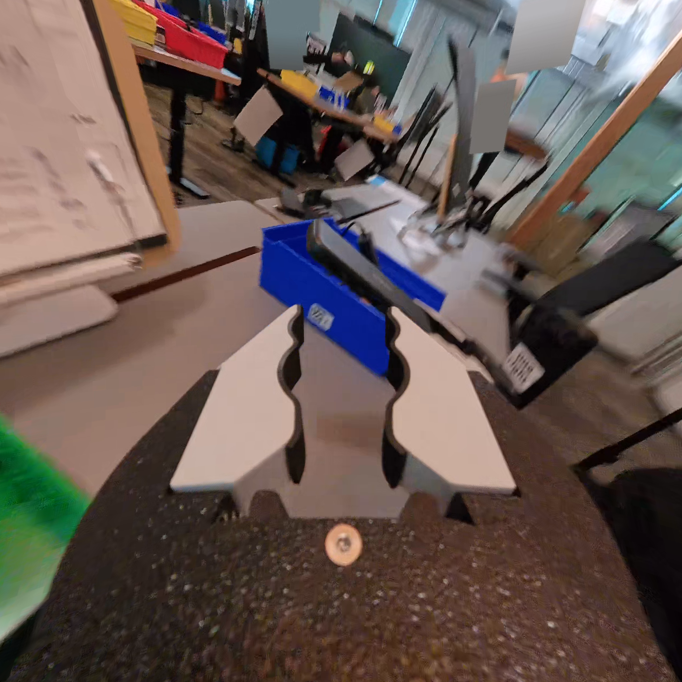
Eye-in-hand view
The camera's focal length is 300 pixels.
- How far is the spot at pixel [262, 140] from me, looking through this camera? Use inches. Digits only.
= 124.2
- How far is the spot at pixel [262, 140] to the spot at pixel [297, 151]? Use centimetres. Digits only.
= 37.8
